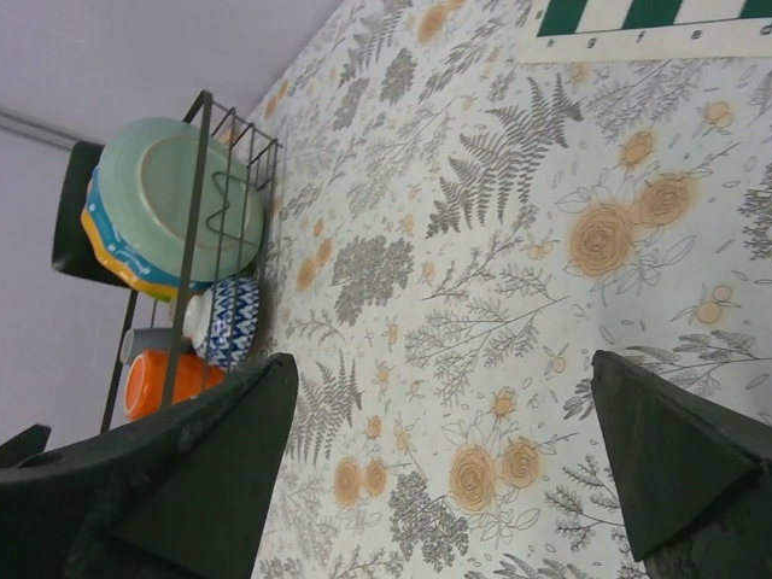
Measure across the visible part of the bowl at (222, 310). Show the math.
Physical size: about 9.9 cm
Edges: (214, 366), (227, 279)
Apparent size = sqrt((227 - 214)^2 + (366 - 279)^2) = 88 px
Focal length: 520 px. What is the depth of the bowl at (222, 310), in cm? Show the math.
Distance = focal length * physical size / apparent size = 520 * 9.9 / 88 = 58.5 cm
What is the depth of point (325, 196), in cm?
58.6
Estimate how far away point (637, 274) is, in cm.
28.4
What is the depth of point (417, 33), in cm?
51.2
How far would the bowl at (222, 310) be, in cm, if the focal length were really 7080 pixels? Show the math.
Distance = focal length * physical size / apparent size = 7080 * 9.9 / 88 = 796.5 cm
